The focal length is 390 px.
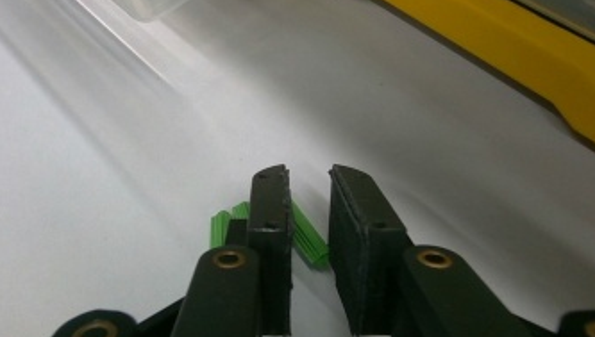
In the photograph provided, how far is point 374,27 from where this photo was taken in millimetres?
153

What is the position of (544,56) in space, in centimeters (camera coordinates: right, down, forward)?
(7.1, -3.3, 11.6)

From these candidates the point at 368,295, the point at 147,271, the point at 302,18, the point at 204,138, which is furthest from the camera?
the point at 302,18

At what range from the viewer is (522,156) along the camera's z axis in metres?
0.125

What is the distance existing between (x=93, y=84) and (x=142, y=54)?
2.1 centimetres

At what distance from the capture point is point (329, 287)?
0.105m

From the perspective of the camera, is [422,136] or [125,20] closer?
[422,136]

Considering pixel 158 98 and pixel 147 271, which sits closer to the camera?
pixel 147 271

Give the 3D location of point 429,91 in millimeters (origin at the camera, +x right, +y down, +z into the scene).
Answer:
(46, -27, 138)

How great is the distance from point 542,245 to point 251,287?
0.298 ft

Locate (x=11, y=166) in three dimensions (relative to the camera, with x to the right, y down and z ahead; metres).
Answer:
(-0.095, -0.001, 0.122)

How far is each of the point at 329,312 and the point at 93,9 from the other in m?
0.153

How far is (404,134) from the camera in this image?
129mm

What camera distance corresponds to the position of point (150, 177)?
0.121m

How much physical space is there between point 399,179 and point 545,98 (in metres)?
0.052

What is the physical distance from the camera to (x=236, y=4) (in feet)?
0.525

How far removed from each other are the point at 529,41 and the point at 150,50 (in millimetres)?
128

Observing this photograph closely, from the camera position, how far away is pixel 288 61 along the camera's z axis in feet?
0.474

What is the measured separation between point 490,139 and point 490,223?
29 mm

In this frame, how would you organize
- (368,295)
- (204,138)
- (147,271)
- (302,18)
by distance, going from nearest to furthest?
(368,295) → (147,271) → (204,138) → (302,18)

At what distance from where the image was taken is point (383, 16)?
156 millimetres

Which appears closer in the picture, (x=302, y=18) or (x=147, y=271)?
(x=147, y=271)

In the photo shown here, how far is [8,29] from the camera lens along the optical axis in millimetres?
154
